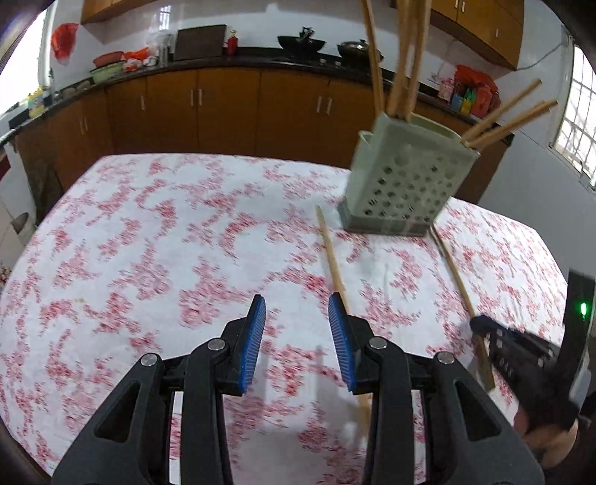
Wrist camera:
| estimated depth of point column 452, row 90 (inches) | 49 |
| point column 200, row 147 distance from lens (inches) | 51 |
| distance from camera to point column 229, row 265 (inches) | 8 |
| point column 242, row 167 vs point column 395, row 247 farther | point column 242, row 167 |
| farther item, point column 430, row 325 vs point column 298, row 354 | point column 430, row 325 |
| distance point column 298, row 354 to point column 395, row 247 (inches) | 7 |
